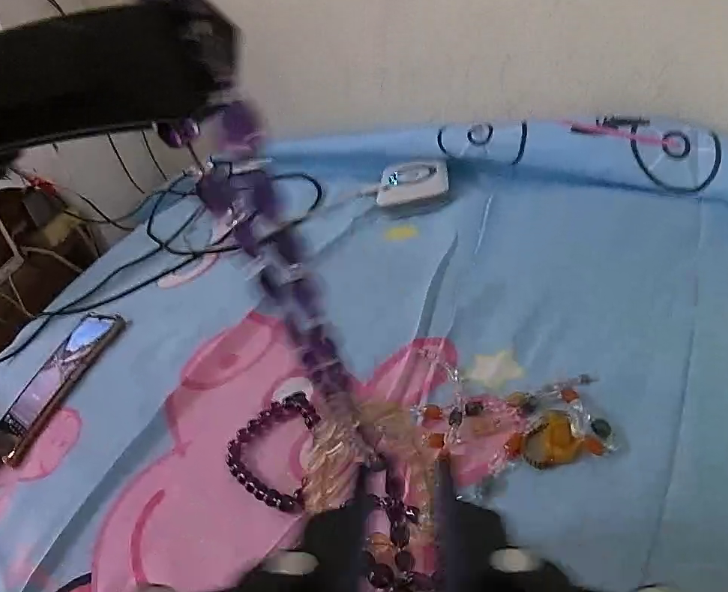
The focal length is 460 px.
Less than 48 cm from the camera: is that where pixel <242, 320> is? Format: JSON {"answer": true}
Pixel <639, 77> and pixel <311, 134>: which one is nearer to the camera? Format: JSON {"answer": "pixel <639, 77>"}
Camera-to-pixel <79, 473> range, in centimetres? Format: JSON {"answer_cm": 23.8}
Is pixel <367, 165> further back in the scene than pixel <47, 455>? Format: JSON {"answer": true}
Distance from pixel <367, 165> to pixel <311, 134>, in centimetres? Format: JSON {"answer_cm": 10.3}
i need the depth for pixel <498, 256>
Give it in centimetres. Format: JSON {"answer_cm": 27.5}
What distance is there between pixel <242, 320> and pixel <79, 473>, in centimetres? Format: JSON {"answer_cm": 15.1}
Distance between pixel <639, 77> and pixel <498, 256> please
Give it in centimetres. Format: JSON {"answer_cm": 19.0}
